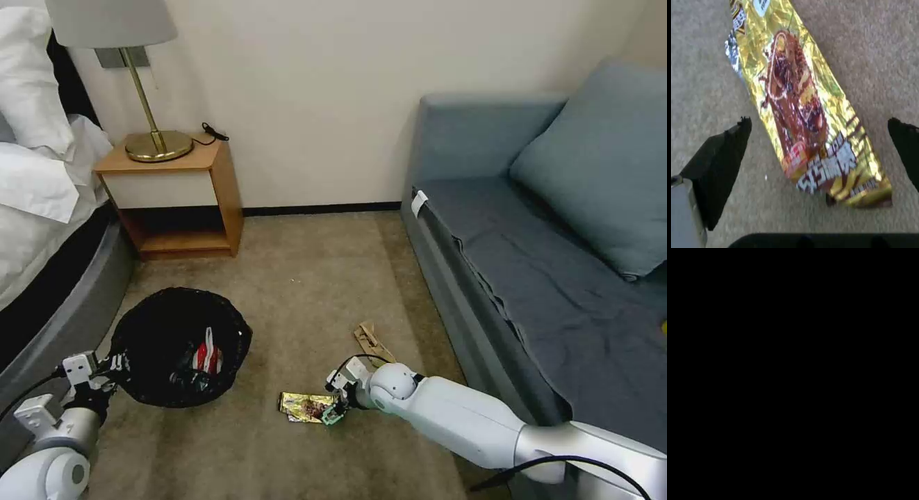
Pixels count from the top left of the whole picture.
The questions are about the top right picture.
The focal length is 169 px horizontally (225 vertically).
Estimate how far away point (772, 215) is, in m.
0.147
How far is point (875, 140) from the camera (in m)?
0.141
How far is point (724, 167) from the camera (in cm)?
8.6
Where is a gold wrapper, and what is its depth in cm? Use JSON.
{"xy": [800, 103], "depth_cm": 14.8}
